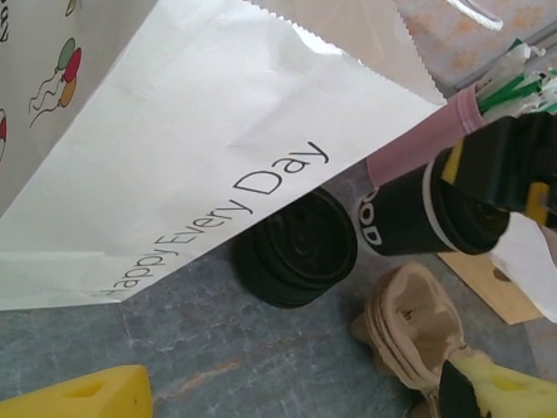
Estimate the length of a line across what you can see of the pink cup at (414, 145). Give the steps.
Real size: about 15.2 cm
Edges: (370, 175), (477, 105)
Apparent size = sqrt((477 - 370)^2 + (175 - 105)^2) = 128 px
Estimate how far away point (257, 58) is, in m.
0.129
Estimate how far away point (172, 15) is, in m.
0.105
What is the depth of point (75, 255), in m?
0.230
